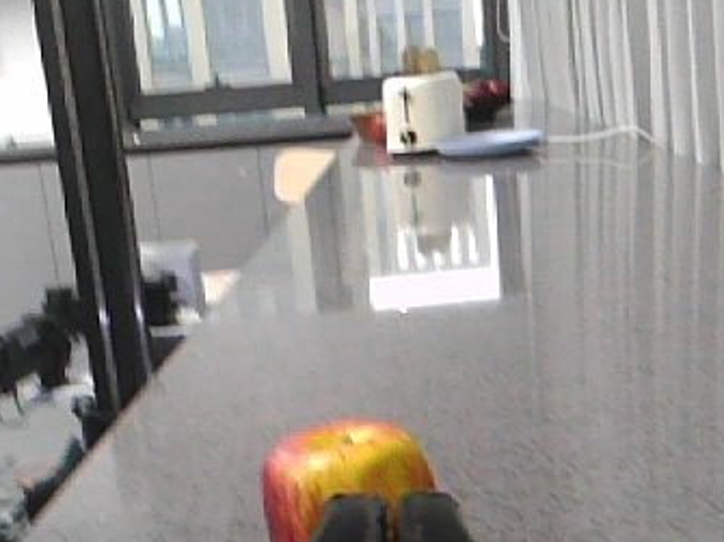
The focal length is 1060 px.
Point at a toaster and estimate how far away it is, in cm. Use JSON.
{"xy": [424, 109], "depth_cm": 223.6}
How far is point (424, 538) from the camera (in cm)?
10.8
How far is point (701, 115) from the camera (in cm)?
172.3
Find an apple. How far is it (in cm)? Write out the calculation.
Location: (344, 465)
Edge pixels: (263, 518), (412, 434)
Size in the image = √((412 − 263)² + (518 − 434)²) = 171 px
Actual size ≈ 6.7 cm
Distance = focal length × actual size / size in the image = 1060 × 6.7 / 171 = 41.5 cm
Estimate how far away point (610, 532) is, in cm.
46.5
